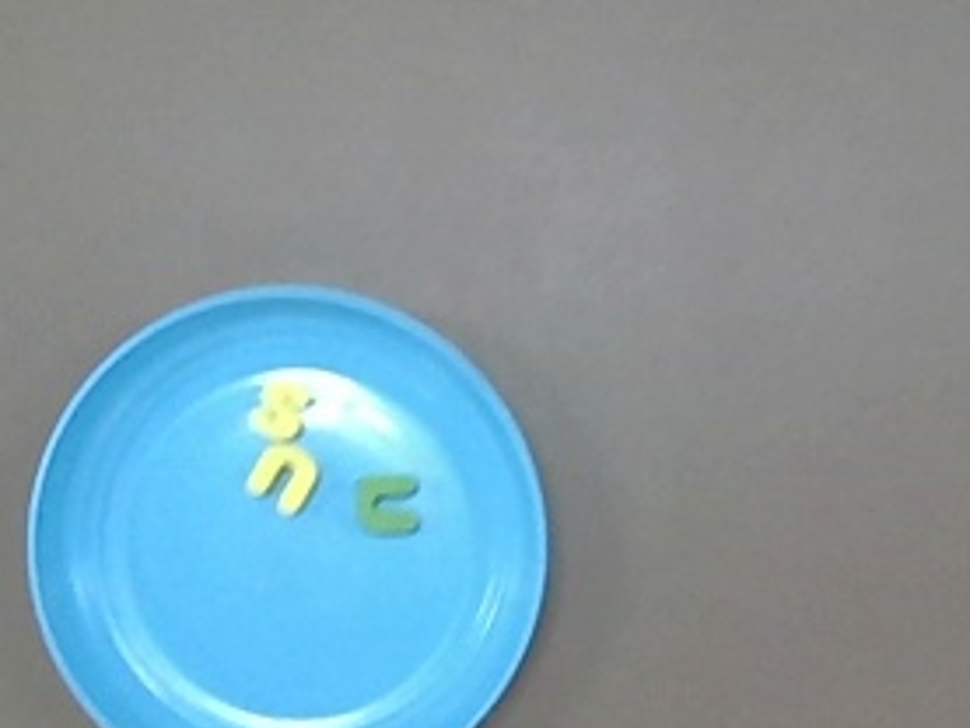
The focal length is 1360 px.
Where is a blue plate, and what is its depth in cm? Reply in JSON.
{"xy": [218, 677], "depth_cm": 53.4}
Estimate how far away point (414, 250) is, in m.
0.54
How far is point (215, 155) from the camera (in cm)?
53.7
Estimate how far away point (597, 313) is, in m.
0.54
